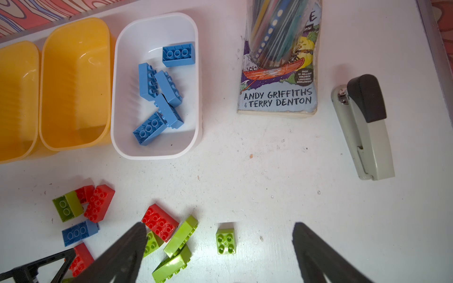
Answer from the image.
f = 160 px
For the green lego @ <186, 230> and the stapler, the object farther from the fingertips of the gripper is the stapler.
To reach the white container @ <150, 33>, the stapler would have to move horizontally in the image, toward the left.
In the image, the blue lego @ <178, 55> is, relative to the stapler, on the left.
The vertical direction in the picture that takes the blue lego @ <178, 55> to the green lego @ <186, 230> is down.
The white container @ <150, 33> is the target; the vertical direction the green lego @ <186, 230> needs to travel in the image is up.
